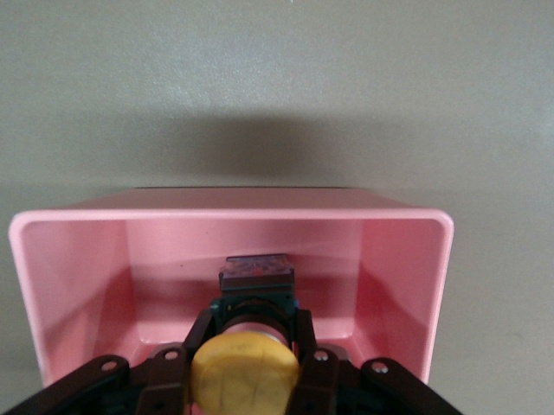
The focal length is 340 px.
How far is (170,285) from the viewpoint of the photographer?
0.186 m

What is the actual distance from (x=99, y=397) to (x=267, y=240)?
10.5 centimetres

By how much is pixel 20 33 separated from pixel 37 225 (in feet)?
0.340

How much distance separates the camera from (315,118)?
0.171 metres

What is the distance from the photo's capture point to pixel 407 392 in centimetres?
9.7

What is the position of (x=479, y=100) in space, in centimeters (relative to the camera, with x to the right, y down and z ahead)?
(10.6, -5.7, 17.6)

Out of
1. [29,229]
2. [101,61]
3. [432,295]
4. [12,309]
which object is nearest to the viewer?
[29,229]

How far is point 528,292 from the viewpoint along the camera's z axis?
209mm

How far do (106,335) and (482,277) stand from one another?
0.693 feet

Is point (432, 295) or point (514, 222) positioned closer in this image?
point (432, 295)

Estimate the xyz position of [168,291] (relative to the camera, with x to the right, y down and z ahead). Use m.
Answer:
(-0.062, 0.046, 0.187)

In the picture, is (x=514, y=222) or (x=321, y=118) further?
(x=514, y=222)

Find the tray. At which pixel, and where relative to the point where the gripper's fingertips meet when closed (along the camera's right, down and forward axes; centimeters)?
(78, 258), offset (-6.8, -4.0, -3.3)

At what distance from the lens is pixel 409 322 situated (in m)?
0.142

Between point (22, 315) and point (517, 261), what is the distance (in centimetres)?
29.1

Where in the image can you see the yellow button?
(244, 374)

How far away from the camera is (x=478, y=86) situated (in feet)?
0.570

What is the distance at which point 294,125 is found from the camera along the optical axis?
0.562ft

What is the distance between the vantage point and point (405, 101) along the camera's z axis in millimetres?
173
